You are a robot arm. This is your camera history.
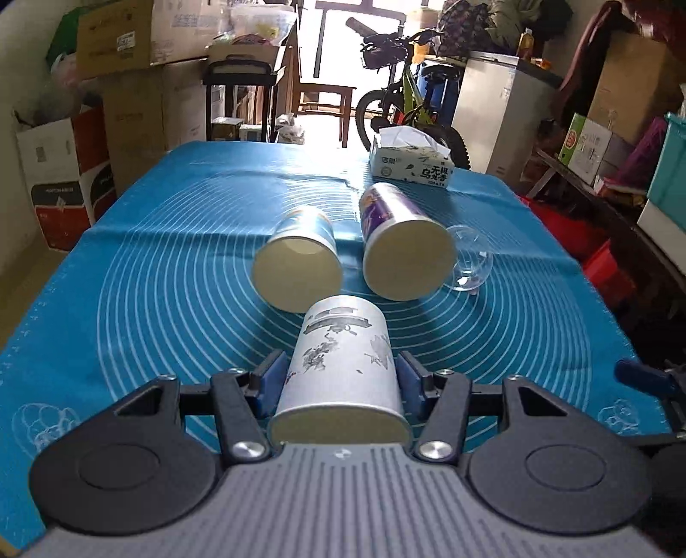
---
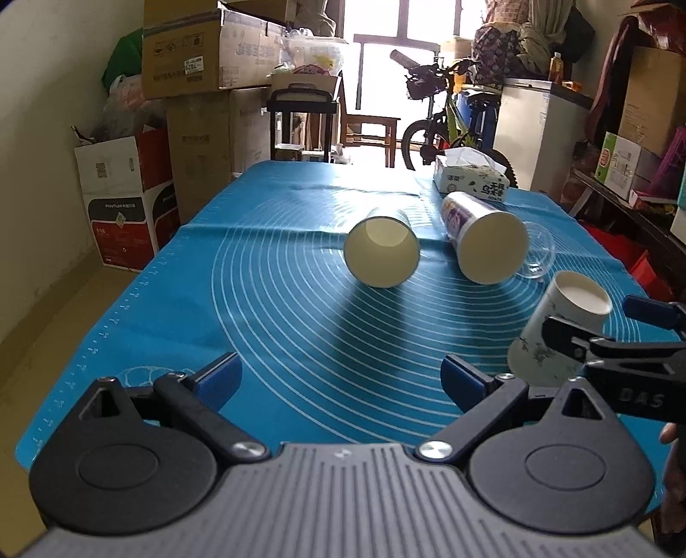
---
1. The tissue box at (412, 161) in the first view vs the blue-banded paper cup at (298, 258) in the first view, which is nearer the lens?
the blue-banded paper cup
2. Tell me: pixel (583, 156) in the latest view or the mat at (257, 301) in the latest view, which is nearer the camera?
Closer: the mat at (257, 301) in the latest view
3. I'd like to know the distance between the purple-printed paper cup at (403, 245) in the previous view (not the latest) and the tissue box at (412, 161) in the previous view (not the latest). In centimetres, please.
About 28.2 cm, straight-line.
